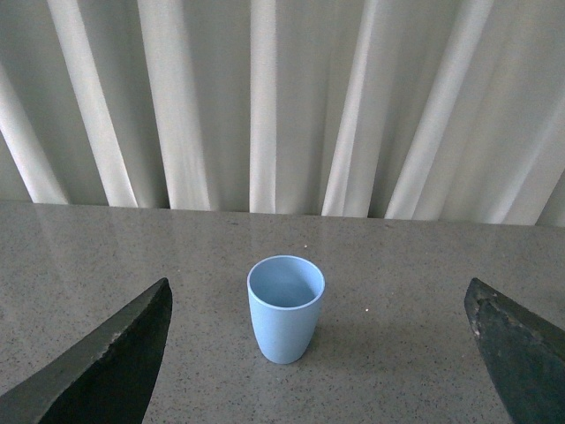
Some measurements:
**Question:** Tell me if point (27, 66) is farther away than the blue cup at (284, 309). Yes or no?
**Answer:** Yes

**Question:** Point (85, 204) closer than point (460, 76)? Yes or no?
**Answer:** No

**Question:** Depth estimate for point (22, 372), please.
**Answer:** 37.1 cm

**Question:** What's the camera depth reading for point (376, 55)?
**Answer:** 47.9 cm

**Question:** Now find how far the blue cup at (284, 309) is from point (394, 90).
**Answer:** 38.5 cm

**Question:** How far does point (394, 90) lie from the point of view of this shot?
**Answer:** 53.0 cm

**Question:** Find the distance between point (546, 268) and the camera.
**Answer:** 53.6 cm

